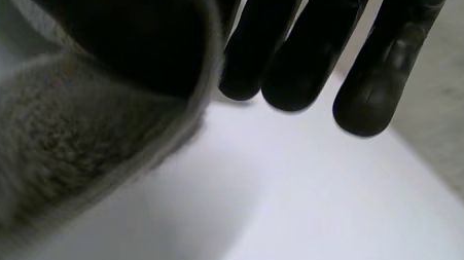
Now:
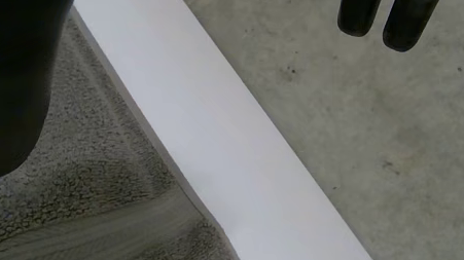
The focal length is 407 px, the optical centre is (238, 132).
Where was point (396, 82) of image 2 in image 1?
[450, 12]
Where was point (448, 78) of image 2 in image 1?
out of view
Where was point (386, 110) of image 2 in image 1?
[442, 40]
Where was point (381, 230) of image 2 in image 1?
[446, 153]
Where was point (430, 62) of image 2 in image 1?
out of view
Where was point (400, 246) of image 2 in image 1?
out of view
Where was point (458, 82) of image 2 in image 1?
out of view
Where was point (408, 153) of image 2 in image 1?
out of view
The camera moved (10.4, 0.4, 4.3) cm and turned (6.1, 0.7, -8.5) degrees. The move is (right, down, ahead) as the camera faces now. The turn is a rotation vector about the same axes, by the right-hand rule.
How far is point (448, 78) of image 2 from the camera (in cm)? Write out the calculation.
Match in image 1: out of view, so can't triangulate
Depth ≈ 55.4 cm
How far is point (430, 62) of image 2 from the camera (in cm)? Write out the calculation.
Match in image 1: out of view, so can't triangulate
Depth ≈ 56.0 cm
